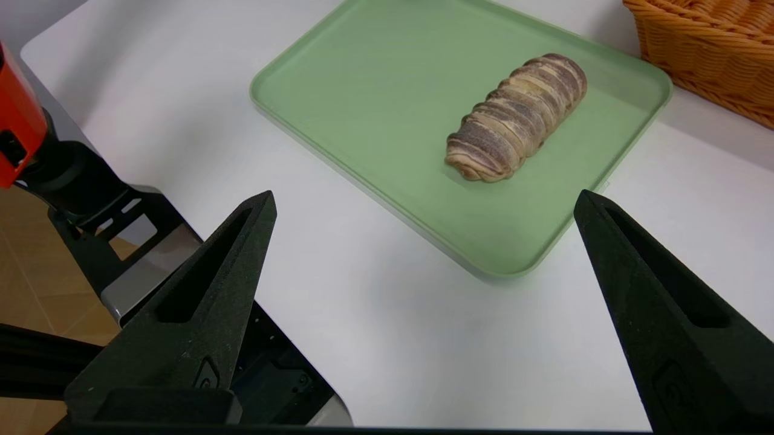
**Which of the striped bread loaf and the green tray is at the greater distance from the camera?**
green tray

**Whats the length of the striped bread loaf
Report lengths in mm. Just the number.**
148

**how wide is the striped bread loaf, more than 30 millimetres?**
Yes.

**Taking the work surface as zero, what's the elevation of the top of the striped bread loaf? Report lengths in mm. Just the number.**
46

